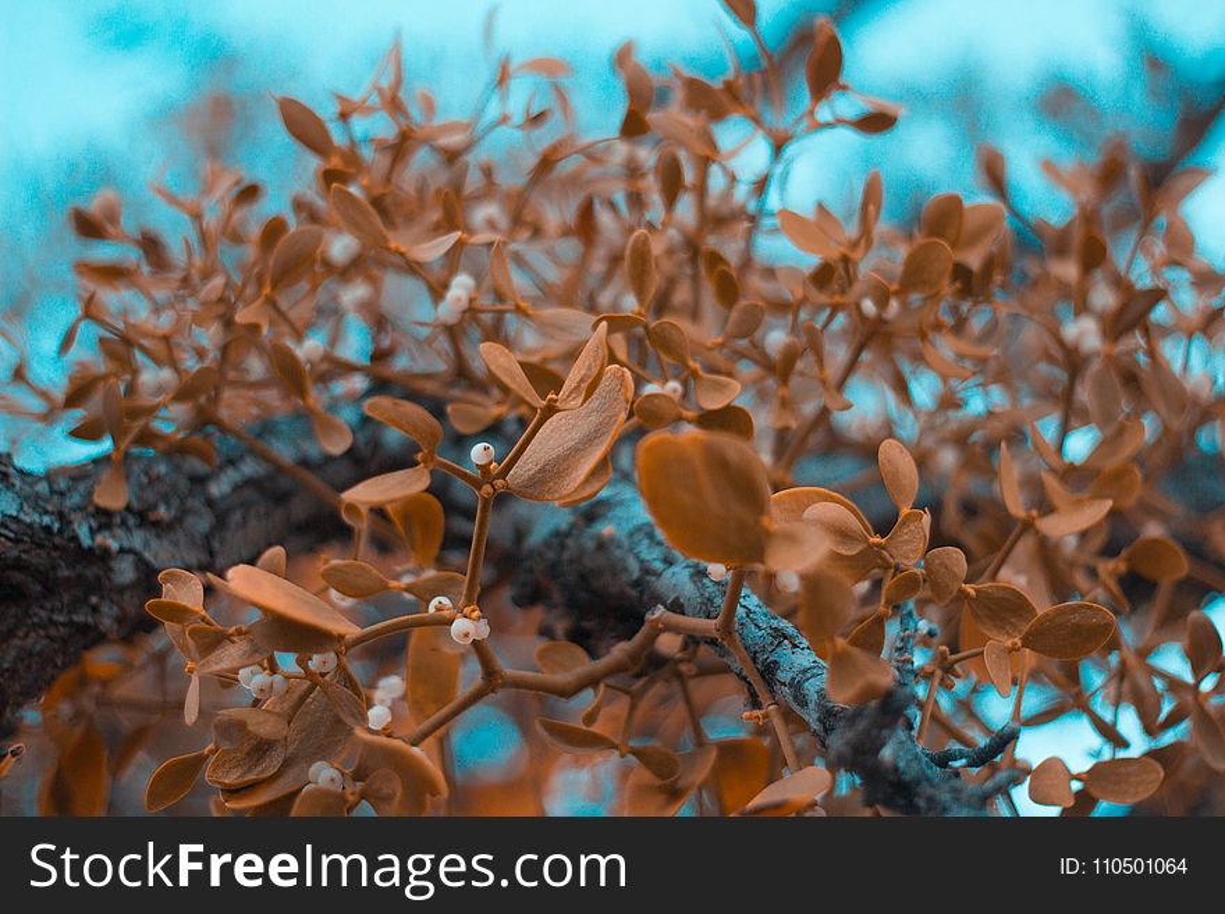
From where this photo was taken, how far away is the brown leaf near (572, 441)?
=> 12.3 inches
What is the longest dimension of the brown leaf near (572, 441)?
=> 1.2 inches
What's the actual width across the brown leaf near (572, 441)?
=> 0.5 inches
